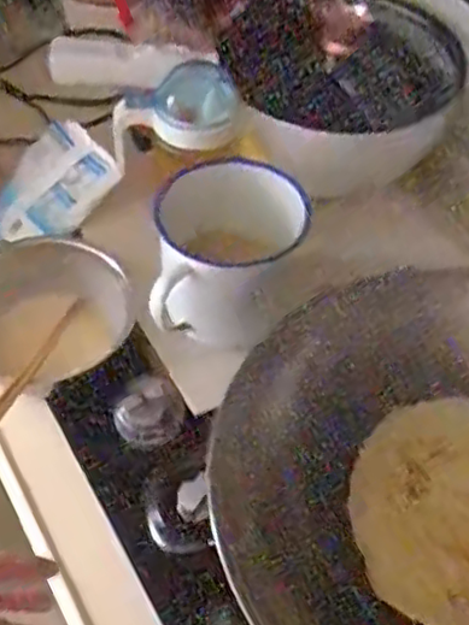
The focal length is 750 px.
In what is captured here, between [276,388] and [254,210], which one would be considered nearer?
[276,388]

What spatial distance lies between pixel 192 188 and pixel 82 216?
0.156 metres

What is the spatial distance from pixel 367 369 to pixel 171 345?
0.742ft

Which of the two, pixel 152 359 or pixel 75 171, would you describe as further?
pixel 75 171

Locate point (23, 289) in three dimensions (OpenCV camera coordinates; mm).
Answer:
(-208, -22, 740)

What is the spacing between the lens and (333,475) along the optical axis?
566mm

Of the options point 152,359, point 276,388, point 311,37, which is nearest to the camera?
point 276,388

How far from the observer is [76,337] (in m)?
0.743

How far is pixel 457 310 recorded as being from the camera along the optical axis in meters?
0.579

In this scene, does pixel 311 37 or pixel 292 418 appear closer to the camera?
pixel 292 418

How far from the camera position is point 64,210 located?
0.756 meters

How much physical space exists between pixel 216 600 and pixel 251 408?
15.5 cm

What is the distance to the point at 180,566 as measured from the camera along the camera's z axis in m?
0.570

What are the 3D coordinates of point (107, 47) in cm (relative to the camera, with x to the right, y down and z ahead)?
(-12.4, -25.5, 76.3)

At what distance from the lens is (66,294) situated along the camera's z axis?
74.0 cm

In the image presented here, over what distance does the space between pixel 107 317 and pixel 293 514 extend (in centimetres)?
28.6

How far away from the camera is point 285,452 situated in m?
0.563

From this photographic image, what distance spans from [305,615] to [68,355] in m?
0.348

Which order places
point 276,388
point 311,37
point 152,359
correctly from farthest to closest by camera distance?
point 311,37 > point 152,359 > point 276,388

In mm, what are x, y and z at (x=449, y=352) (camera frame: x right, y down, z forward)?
(162, 31, 581)

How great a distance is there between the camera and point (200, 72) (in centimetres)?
68.2

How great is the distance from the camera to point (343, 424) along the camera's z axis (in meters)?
0.568

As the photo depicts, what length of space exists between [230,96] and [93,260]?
19.5 centimetres
